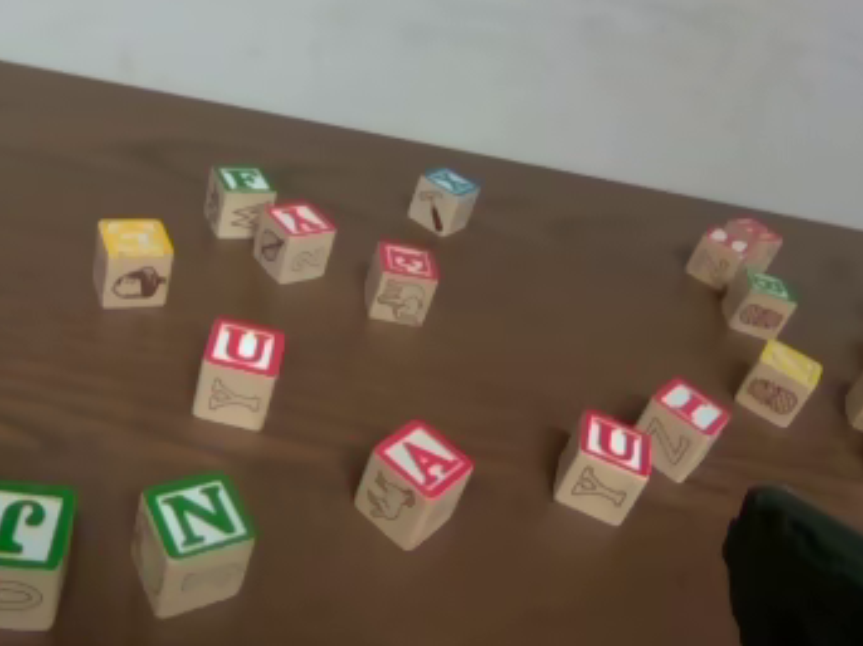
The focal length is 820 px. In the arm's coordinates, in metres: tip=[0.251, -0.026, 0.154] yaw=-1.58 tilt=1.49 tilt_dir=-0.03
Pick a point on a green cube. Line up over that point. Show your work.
Green cube: at (23, 551)
Spot straight below the gripper: below the image
Gap right in the image ≈ -0.059 m
Gap up in the image ≈ 0.089 m
Image right, in the arm's axes = (cos(yaw), sin(yaw)) = (cos(-1.58), sin(-1.58)) = (-0.009, -1.000)
Image up, in the arm's axes = (-sin(yaw), cos(yaw)) = (1.000, -0.009)
Move = gap right × image right + gap up × image up = -0.059 × (-0.009, -1.000) + 0.089 × (1.000, -0.009) = (0.090, 0.058) m
Target = tip + move = (0.251, -0.026) + (0.090, 0.058) = (0.341, 0.032) m
Distance to move = √(0.090² + 0.058²) = 0.107 m
Lined up to begin with (within 0.02 m)? 0.107 ≥ 0.02, so no
